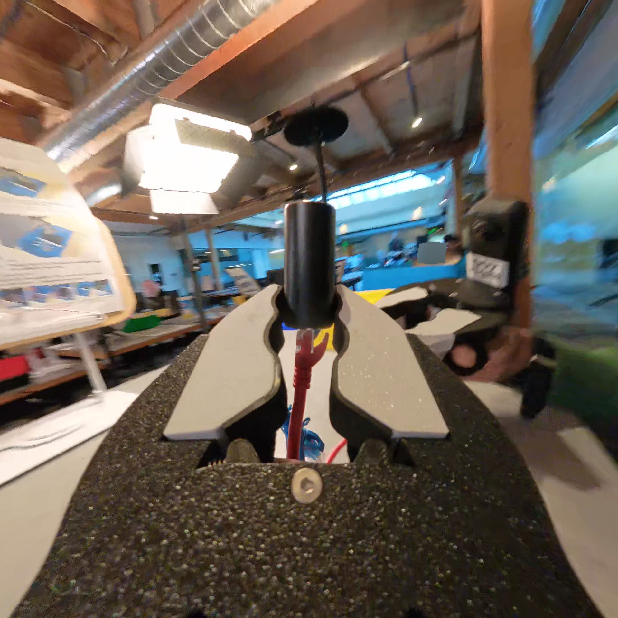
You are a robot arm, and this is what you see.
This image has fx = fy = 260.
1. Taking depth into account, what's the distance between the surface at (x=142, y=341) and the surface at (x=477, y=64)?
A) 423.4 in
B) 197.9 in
B
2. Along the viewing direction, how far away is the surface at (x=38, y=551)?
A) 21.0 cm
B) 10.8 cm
A
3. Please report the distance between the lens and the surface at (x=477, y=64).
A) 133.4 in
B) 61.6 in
A
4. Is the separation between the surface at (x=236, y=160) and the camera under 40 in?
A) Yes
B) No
A
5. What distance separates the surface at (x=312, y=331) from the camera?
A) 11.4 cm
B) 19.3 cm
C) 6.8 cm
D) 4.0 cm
A
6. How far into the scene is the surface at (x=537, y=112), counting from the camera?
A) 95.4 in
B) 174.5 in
B
